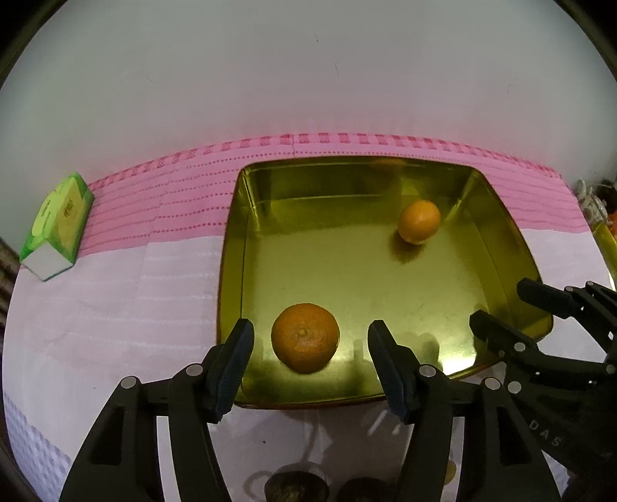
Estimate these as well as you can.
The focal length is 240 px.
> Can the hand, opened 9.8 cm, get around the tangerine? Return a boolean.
true
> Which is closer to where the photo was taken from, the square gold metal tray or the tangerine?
the tangerine
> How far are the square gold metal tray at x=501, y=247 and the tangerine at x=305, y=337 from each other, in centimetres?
~20.1 cm
